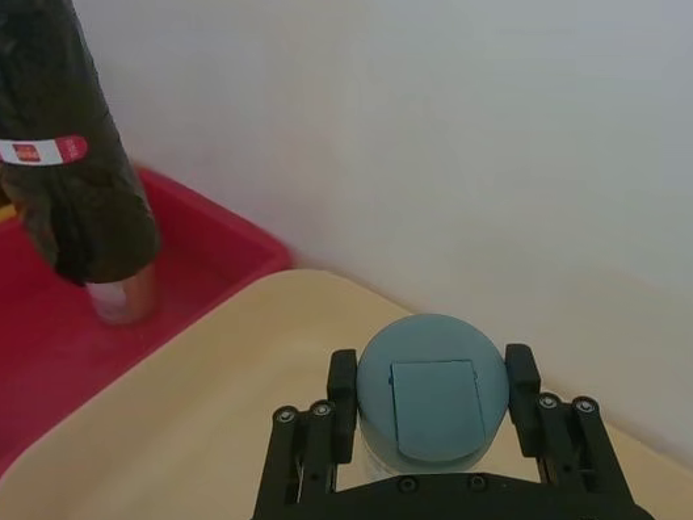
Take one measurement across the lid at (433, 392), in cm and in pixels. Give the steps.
Actual size ~ 4.7 cm
Edge pixels: (357, 395), (508, 390)
Size in pixels = sqrt((508 - 357)**2 + (395 - 390)**2) = 151 px
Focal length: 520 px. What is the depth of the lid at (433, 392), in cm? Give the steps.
Depth = focal length * actual size / size in pixels = 520 * 4.7 / 151 = 16.2 cm
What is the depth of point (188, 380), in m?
0.33
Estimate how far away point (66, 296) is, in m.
0.40
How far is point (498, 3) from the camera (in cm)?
24.1
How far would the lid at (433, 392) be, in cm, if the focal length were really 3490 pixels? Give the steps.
Depth = focal length * actual size / size in pixels = 3490 * 4.7 / 151 = 108.6 cm
